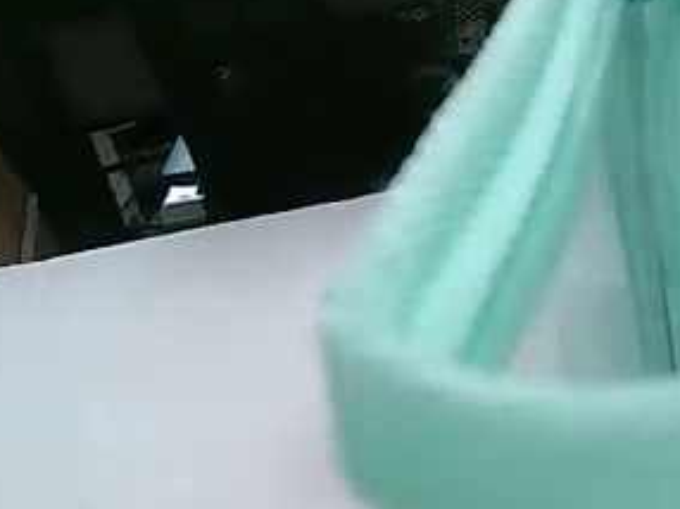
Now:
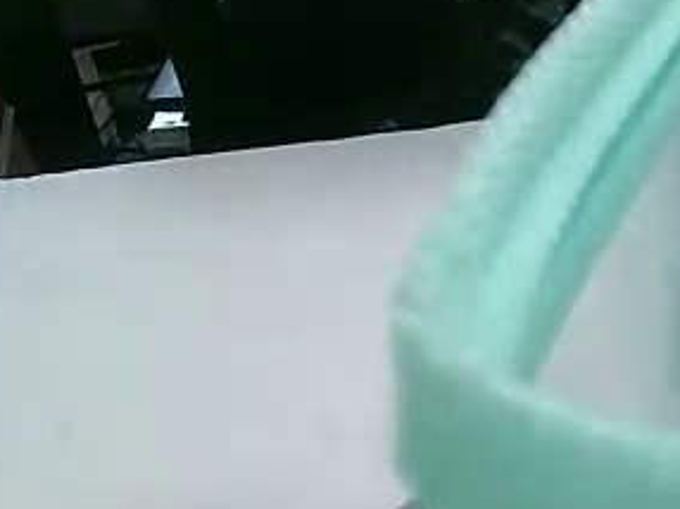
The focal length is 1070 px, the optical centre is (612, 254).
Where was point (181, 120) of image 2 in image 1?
[196, 193]
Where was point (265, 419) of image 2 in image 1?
[287, 483]
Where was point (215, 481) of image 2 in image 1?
out of view
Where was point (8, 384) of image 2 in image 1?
[34, 466]
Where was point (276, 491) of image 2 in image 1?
out of view
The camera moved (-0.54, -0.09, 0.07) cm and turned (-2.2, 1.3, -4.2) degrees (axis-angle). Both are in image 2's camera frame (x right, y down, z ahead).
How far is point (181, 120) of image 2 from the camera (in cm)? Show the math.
Match in image 1: (196, 193)
Lens distortion: small
Without the rotation = (196, 193) rotated by (2.2, -1.3, 4.2) degrees = (173, 119)
Shift in x = 173 − 181 = -8 px, too small to triangulate
Depth by eye ≈ 70.6 cm
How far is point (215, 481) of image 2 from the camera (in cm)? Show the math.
Match in image 1: out of view, so can't triangulate
Depth by eye ≈ 32.1 cm
